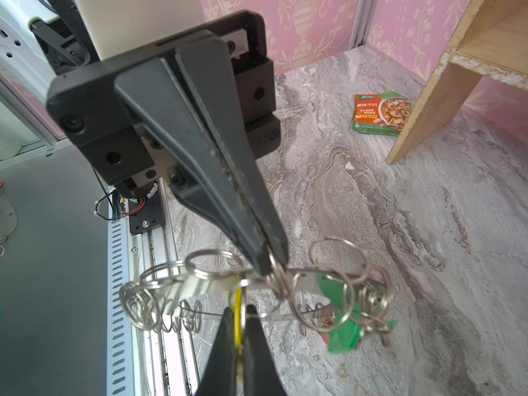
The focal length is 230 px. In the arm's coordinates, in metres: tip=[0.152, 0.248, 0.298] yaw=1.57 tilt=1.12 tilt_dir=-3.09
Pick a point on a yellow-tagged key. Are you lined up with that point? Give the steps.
Yellow-tagged key: at (238, 304)
Spot straight below the gripper: (260, 357)
Offset right in the picture ≈ 0.002 m
Offset up in the picture ≈ 0.003 m
Picture right, in the arm's axes = (cos(yaw), sin(yaw)) = (cos(1.57), sin(1.57)) = (0.001, 1.000)
Picture up, in the arm's axes = (-sin(yaw), cos(yaw)) = (-1.000, 0.001)
Move = offset right × picture right + offset up × picture up = 0.002 × (0.001, 1.000) + 0.003 × (-1.000, 0.001) = (-0.003, 0.002) m
Target = tip + move = (0.152, 0.248) + (-0.003, 0.002) = (0.149, 0.250) m
Length of the move = √((-0.003)² + 0.002²) = 0.004 m
Lined up (within 0.02 m)? 0.004 < 0.02, so yes
